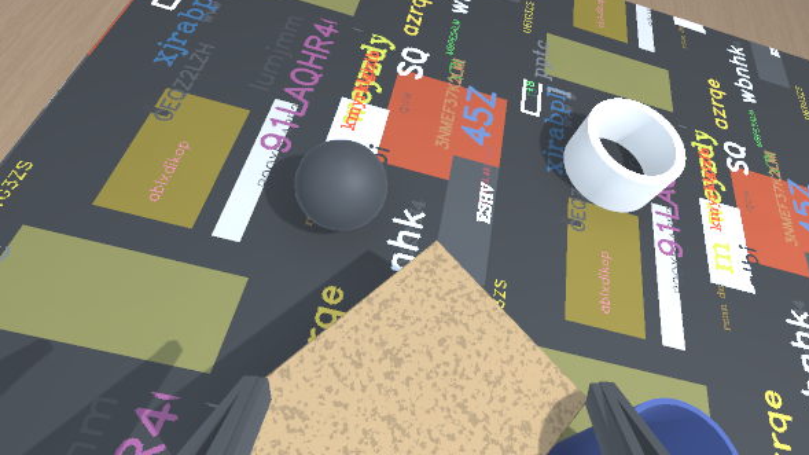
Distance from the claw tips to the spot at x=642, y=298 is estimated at 34.9 cm.
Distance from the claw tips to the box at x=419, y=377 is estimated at 17.2 cm.
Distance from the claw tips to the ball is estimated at 23.4 cm.
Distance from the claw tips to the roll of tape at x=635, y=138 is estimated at 43.0 cm.
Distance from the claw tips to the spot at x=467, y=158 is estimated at 34.4 cm.
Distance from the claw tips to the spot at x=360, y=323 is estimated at 17.7 cm.
